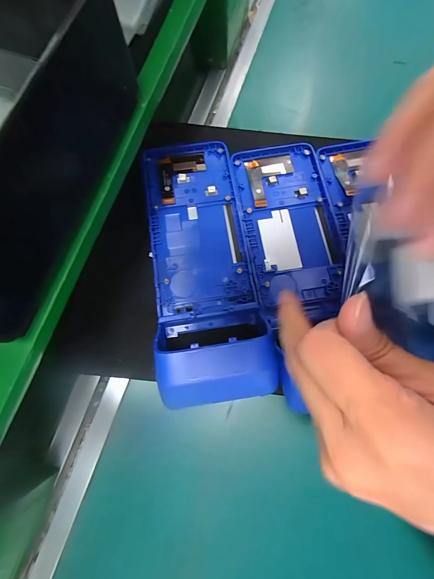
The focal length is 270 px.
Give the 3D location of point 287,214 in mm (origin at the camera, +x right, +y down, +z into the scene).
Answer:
(64, -67, 241)

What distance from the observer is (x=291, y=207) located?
243mm

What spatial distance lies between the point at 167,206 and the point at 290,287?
5.11 inches

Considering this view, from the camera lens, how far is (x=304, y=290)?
8.76 inches

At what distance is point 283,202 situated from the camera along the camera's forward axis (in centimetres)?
24.4

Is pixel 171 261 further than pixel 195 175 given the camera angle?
No

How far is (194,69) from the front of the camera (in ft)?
0.988

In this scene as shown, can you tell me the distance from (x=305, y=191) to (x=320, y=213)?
0.97 inches

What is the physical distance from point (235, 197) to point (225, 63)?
0.579 feet

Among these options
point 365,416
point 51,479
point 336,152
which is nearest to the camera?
point 365,416

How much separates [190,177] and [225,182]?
3.3 centimetres

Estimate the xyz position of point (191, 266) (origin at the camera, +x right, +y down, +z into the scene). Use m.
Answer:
(-0.022, -0.020, 0.228)

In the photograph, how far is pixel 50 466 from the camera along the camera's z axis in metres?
0.202

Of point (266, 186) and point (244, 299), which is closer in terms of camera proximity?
point (244, 299)

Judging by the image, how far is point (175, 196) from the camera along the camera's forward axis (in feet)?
0.799

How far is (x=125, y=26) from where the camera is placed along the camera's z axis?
154mm

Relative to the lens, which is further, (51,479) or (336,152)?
(336,152)

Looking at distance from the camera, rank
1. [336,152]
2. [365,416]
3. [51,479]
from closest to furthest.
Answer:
[365,416]
[51,479]
[336,152]

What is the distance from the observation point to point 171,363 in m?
0.164

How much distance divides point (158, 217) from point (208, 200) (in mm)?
48

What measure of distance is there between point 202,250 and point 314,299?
0.338ft

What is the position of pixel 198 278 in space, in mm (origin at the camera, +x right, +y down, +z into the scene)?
(-15, -9, 225)

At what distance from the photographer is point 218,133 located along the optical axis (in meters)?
0.273
